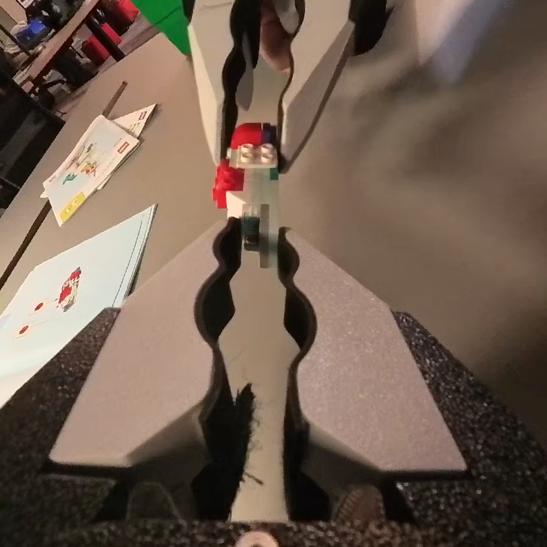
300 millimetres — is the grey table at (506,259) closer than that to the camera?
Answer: Yes.
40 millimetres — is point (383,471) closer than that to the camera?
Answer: No.
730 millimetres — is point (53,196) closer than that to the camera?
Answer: Yes.
